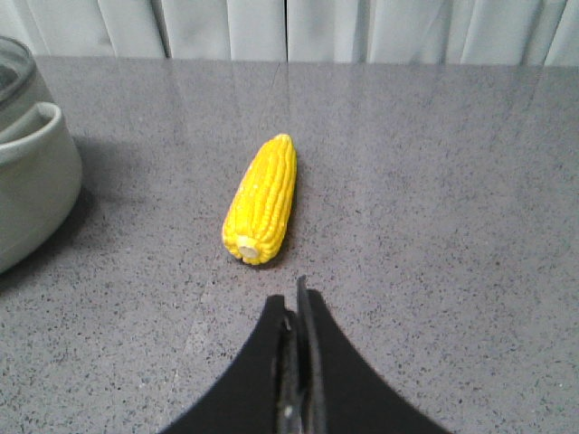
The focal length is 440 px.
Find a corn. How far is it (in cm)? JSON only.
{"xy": [256, 221], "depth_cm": 35.6}
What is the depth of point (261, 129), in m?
0.56
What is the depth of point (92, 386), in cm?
30.3
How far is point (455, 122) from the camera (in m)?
0.55
